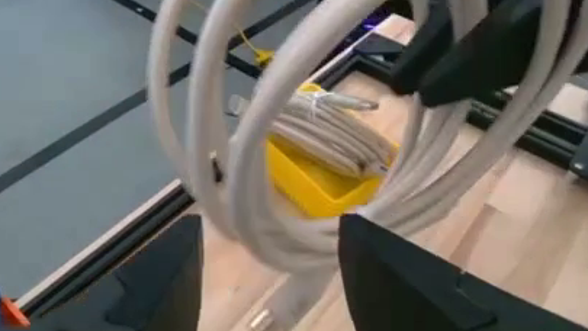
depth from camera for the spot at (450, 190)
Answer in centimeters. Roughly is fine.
19 centimeters.
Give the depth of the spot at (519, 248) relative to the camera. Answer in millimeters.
I'd say 538 millimeters.
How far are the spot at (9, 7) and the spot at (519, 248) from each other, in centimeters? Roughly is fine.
It's about 273 centimeters.
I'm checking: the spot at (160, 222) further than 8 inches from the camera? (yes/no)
yes
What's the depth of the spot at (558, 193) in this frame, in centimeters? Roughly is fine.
Depth: 60 centimeters.
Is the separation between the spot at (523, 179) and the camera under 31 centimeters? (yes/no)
no
